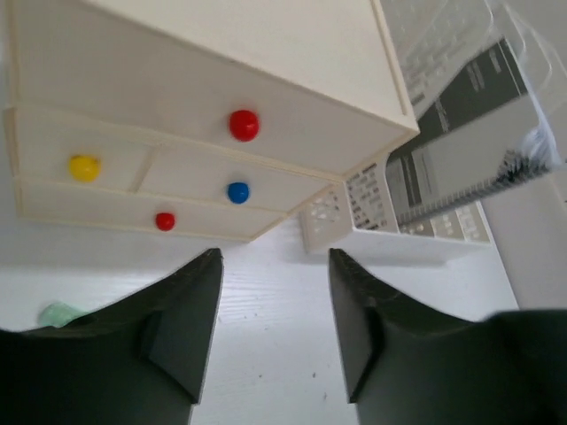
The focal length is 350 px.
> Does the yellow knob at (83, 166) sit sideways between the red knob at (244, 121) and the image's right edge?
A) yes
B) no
B
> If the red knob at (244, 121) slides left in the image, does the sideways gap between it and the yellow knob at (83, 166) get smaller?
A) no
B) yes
B
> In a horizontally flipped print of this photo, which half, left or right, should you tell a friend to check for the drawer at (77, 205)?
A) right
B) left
A
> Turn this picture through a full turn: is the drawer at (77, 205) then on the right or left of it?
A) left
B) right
A
